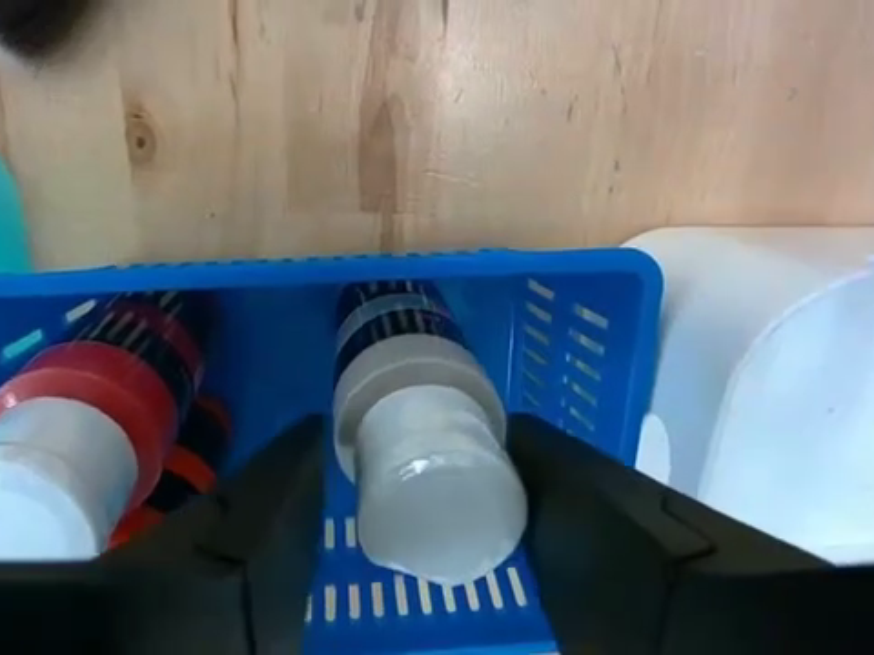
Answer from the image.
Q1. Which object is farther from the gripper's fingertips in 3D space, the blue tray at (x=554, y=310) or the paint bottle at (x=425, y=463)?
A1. The blue tray

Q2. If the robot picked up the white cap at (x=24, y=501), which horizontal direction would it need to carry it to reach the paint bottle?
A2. Right

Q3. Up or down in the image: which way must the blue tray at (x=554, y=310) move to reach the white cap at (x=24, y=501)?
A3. Down

